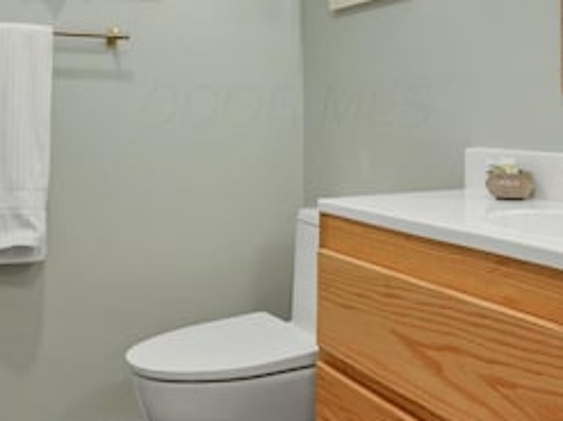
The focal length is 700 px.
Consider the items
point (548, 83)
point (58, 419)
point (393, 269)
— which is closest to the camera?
point (393, 269)

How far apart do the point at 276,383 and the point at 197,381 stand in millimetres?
203

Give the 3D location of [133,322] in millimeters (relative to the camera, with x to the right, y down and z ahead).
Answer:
(-474, 344, 2326)

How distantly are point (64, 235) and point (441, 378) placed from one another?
4.55ft

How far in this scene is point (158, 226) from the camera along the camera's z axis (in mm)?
2316

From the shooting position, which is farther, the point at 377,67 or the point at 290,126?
the point at 290,126

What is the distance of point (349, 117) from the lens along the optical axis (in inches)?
87.9

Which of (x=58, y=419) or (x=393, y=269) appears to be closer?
(x=393, y=269)

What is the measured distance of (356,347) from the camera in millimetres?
1398

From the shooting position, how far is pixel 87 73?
2.14 meters

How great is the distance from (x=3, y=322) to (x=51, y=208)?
0.35 meters

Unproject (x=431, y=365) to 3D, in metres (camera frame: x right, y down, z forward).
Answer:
(0.24, 0.24, 1.19)

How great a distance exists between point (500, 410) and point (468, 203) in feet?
1.78

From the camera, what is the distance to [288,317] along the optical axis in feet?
8.45

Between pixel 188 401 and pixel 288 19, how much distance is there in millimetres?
1322

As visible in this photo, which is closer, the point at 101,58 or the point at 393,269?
the point at 393,269

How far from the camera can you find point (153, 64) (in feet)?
7.31

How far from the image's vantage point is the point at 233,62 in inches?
92.5

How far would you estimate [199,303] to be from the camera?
7.94ft

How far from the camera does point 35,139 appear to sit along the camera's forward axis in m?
2.01

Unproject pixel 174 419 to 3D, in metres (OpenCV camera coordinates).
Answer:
(-0.26, 0.50, 1.81)

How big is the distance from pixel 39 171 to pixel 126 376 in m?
0.74

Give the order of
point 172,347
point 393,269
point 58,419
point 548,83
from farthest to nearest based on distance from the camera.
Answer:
point 58,419 > point 172,347 > point 548,83 > point 393,269
